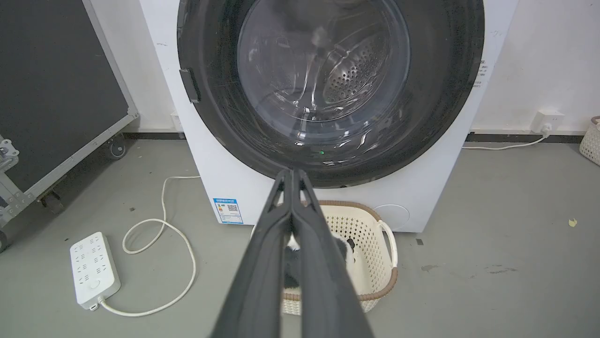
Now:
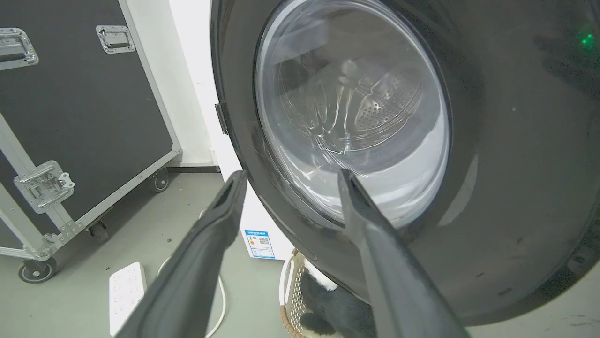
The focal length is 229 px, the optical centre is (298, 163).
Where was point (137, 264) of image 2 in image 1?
[98, 234]
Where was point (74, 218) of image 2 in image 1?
[22, 189]
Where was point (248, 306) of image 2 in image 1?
[218, 268]
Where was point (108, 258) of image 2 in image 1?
[66, 229]
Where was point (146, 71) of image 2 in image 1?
[92, 23]
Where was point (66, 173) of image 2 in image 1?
[8, 140]
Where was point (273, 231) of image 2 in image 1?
[242, 199]
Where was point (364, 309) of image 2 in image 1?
hidden
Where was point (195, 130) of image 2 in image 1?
[153, 93]
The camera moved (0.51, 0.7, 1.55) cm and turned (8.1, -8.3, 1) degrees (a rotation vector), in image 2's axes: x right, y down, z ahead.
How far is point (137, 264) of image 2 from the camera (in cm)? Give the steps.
In image 1: (98, 234)
Lens distortion: too large to triangulate
Depth by eye ≈ 73.4 cm
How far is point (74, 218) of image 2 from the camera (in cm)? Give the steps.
In image 1: (22, 189)
Lens distortion: too large to triangulate
Depth by eye ≈ 73.4 cm
